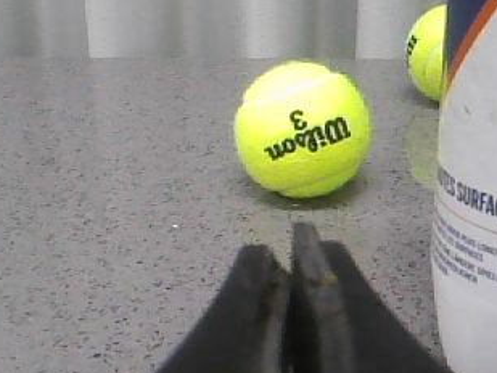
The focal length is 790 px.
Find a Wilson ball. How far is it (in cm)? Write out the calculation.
Pixel: (423, 47)
Endpoints: (423, 91), (427, 11)
Size in pixels = √((427 - 423)² + (91 - 11)²) = 80 px
Real size ≈ 5.5 cm
Depth = focal length × real size / size in pixels = 790 × 5.5 / 80 = 54.3 cm
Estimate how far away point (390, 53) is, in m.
0.668
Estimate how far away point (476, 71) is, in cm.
22.0
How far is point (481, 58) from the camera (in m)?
0.217
